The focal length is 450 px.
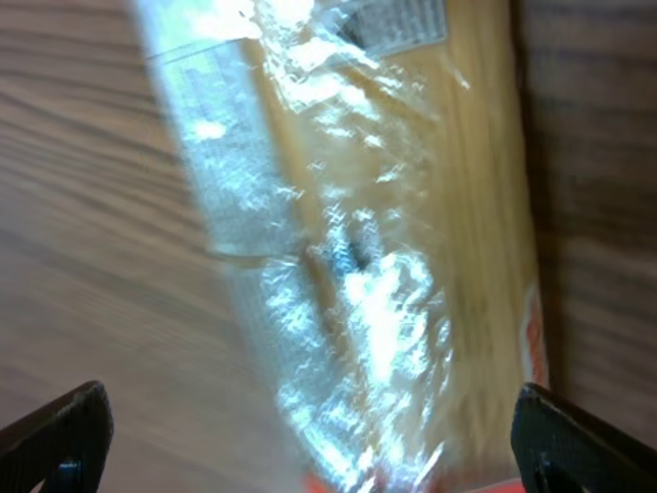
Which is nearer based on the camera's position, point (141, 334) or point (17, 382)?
point (141, 334)

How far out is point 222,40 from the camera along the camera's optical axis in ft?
0.393

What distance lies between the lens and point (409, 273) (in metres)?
0.130

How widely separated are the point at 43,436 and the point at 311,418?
4.53 inches

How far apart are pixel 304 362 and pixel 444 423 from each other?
0.052 m

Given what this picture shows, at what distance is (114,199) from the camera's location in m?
0.168

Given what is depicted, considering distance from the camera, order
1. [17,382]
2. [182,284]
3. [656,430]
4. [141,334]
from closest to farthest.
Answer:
[656,430] < [182,284] < [141,334] < [17,382]

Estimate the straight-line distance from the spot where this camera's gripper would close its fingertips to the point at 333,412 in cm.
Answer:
7.6

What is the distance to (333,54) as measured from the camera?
0.363 ft

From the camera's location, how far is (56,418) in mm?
75

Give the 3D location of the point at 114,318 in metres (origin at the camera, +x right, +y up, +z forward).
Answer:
(-0.100, -0.033, 0.202)

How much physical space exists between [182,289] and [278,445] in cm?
8.5

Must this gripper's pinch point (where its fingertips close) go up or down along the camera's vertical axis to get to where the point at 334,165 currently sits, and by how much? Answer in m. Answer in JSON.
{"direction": "up", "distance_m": 0.057}

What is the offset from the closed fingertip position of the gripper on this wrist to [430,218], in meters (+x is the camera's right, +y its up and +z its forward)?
(0.032, 0.042, 0.026)

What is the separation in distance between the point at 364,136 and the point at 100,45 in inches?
3.69

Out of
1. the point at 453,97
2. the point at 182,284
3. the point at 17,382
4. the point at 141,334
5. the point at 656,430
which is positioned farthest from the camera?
the point at 17,382

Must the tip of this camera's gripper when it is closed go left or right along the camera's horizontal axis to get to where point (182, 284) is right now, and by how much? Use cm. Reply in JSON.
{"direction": "left", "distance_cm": 5.4}

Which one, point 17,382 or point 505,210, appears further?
point 17,382

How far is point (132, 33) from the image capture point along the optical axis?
0.440 ft

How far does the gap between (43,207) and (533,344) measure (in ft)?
0.639

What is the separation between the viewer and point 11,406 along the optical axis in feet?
0.944

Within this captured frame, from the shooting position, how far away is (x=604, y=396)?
0.440 ft

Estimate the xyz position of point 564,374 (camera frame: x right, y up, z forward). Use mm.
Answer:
(71, -38, 135)

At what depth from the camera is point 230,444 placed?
0.702 feet

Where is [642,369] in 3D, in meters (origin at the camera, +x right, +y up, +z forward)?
(0.087, -0.034, 0.126)

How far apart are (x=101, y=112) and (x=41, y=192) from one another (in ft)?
0.185
